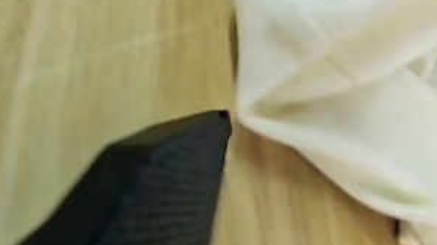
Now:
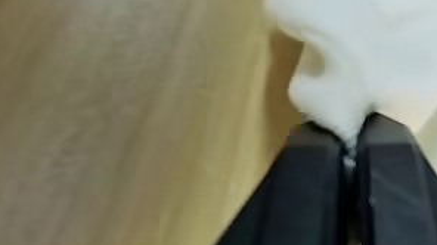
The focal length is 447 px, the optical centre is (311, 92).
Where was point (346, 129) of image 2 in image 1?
moved
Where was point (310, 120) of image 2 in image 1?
on the gripper
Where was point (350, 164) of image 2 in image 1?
on the gripper
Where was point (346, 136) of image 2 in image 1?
moved
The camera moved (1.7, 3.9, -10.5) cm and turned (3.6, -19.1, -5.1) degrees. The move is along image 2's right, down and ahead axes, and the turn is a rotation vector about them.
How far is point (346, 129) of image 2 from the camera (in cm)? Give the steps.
In image 1: it moved, so can't triangulate
Depth by eye ≈ 8.5 cm
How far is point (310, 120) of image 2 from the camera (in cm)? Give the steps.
In image 1: it moves with the camera, so can't triangulate
Depth by eye ≈ 8.8 cm
